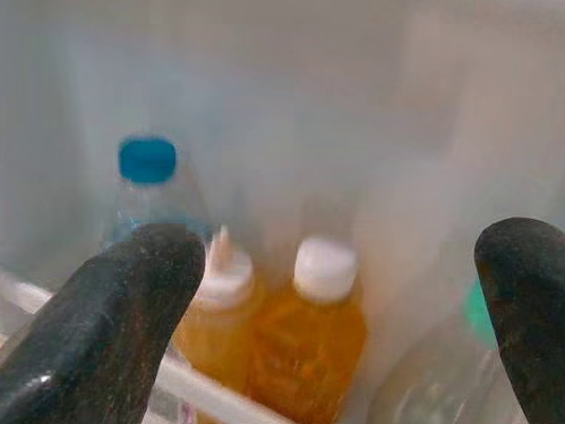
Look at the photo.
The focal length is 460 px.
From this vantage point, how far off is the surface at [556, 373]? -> 72 mm
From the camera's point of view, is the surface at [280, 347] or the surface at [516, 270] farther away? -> the surface at [280, 347]
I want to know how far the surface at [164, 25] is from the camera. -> 227 mm
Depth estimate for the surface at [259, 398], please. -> 250 mm
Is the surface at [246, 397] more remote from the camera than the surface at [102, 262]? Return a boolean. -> true
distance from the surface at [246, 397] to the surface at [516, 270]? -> 212 mm
